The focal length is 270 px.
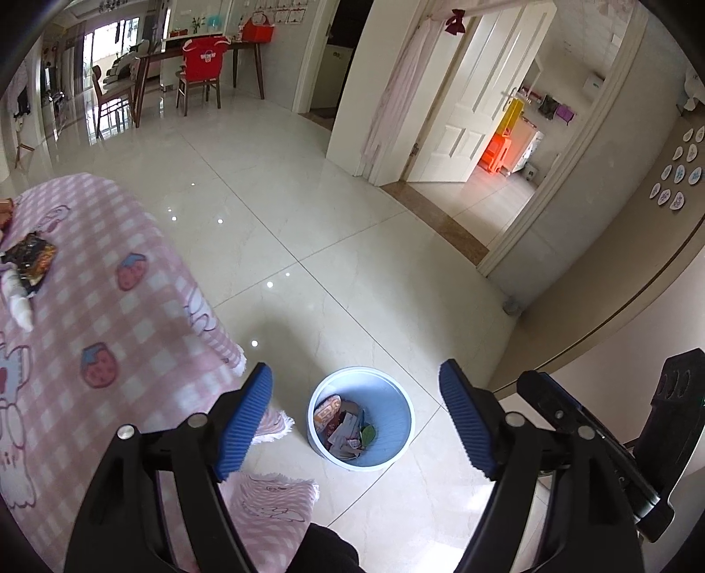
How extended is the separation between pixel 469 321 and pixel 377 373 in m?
0.737

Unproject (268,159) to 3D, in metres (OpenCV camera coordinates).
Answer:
(-0.564, -0.886, 1.541)

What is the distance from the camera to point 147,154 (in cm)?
130.7

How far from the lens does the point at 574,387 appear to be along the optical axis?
572 millimetres

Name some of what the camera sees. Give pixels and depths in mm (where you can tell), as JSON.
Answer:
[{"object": "blue bin", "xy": [399, 423], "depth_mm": 650}, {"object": "tiled floor", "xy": [309, 221], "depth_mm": 1283}, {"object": "white wad", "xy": [20, 304]}, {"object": "dark crumpled wrapper", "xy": [31, 260]}]

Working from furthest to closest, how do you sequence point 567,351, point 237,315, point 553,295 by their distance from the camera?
point 553,295 → point 237,315 → point 567,351

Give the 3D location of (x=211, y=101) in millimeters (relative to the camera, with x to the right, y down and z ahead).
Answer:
(-1560, -2112, 2067)

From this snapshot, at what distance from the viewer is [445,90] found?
1.225 metres

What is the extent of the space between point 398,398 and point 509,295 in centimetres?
110.5

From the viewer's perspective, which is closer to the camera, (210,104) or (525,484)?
(525,484)

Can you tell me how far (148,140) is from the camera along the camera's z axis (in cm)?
140.8

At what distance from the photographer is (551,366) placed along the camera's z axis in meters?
0.651

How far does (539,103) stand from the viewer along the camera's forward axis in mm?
2539

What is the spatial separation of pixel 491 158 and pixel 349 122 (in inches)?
79.67

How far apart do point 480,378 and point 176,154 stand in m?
2.234

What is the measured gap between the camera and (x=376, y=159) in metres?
1.525

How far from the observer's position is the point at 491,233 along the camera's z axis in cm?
179.2

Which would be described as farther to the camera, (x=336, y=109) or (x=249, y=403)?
(x=336, y=109)
